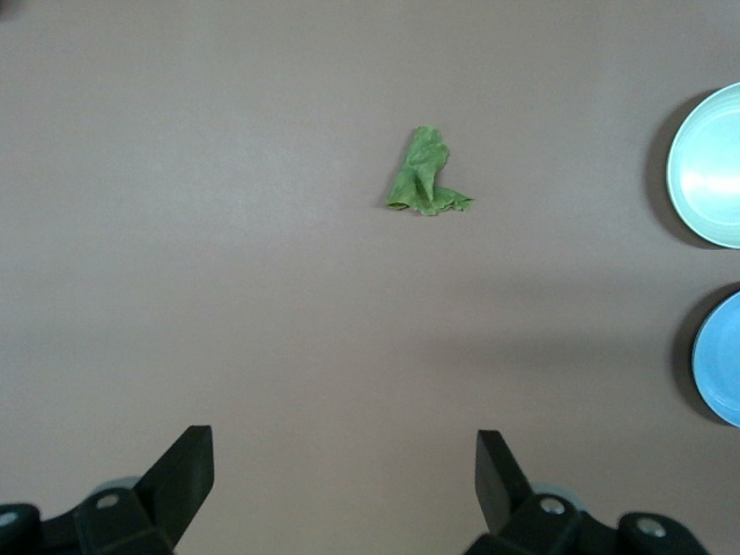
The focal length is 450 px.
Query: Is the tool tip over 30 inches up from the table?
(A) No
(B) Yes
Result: (A) No
